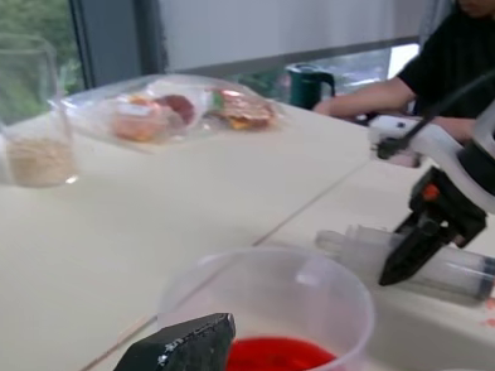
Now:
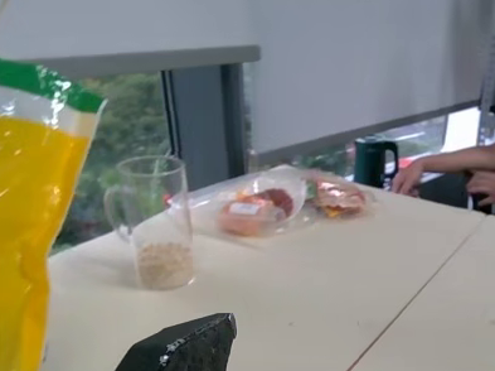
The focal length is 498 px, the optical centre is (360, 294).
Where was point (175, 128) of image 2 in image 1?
[81, 34]
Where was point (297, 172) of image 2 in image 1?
[205, 80]
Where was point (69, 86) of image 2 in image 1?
out of view
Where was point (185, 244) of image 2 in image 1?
[63, 141]
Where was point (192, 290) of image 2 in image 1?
[70, 190]
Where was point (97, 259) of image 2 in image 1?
out of view
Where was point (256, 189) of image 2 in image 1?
[151, 92]
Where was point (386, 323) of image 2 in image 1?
[270, 227]
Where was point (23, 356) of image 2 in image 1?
out of view
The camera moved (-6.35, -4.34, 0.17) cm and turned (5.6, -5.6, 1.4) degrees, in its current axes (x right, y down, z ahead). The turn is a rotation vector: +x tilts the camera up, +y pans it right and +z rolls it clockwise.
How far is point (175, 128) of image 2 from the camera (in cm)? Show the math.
Match in image 1: (81, 34)
Lens distortion: too large to triangulate
Depth by eye ≈ 101.9 cm
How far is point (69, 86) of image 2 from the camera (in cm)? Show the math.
Match in image 1: out of view, so can't triangulate
Depth by eye ≈ 31.2 cm
